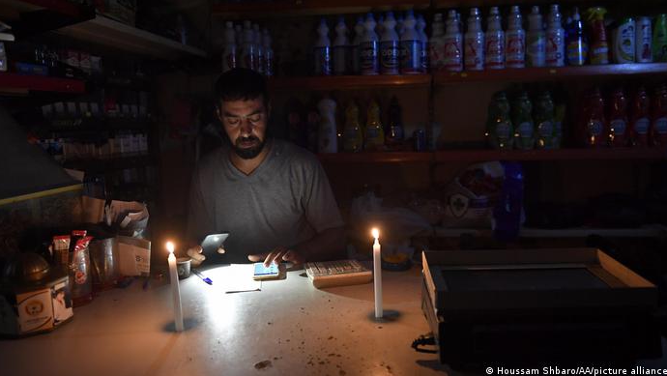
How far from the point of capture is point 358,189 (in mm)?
2916

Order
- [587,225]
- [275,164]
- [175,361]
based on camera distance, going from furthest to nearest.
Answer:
1. [587,225]
2. [275,164]
3. [175,361]

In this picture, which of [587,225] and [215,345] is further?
[587,225]

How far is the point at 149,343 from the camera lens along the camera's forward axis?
3.63ft

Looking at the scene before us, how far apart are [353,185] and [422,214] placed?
1.68 ft

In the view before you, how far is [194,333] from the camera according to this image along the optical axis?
3.75ft

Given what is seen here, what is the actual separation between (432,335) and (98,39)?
2000mm

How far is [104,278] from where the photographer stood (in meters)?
1.48

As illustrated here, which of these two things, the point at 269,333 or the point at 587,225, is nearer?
the point at 269,333

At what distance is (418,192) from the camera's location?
2.87 metres

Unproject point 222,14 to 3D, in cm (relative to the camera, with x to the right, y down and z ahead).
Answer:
(-60, -94, 260)

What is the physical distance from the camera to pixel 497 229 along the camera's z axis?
100.0 inches

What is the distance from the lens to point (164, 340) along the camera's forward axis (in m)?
1.12

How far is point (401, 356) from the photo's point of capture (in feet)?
3.29

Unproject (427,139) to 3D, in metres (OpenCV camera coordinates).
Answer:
(0.56, -0.29, 2.87)

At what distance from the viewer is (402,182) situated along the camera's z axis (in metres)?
2.95

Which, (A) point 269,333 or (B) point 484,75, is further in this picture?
(B) point 484,75

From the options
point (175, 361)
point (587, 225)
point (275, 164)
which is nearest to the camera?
point (175, 361)

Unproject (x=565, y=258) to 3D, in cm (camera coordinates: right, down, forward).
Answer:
(57, 17, 118)

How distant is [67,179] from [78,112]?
0.70 meters

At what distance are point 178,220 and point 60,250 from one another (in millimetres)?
1497

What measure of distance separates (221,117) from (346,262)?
93 centimetres

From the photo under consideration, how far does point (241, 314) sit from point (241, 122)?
1.02 m
